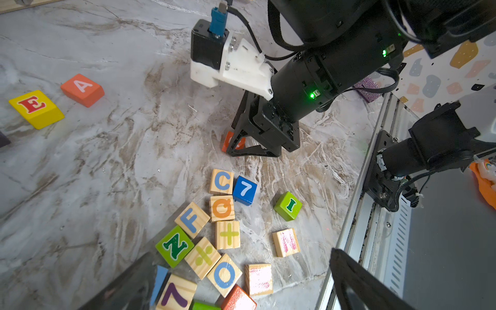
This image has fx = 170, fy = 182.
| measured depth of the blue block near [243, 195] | 0.238 m |
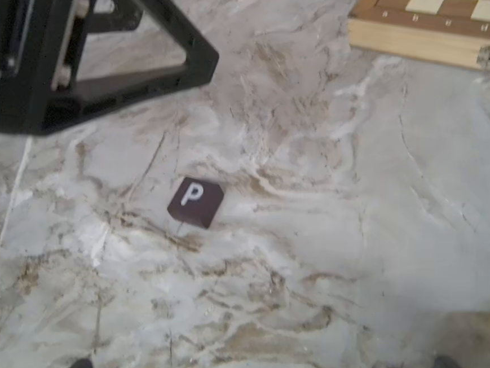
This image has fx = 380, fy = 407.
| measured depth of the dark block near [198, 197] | 0.280 m |
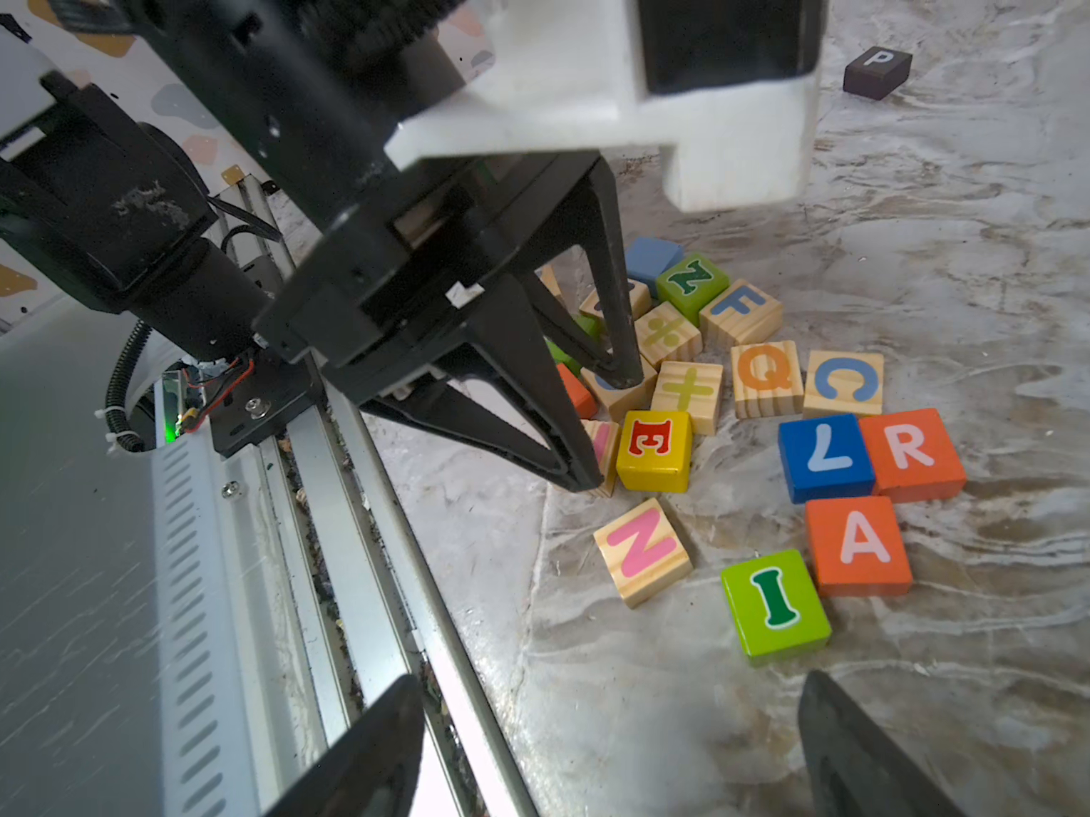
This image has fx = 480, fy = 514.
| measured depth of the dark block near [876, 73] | 0.315 m |
